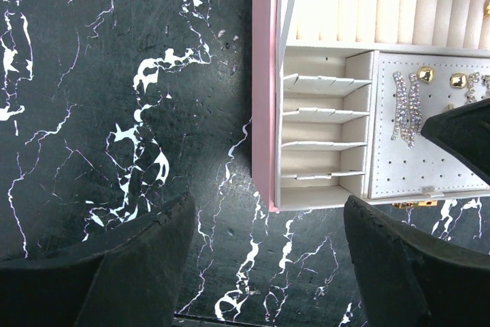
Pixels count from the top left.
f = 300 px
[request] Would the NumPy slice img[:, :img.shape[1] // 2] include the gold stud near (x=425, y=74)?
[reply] No
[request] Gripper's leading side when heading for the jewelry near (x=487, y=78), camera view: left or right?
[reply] Right
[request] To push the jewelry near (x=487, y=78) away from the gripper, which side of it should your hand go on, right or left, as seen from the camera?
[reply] Left
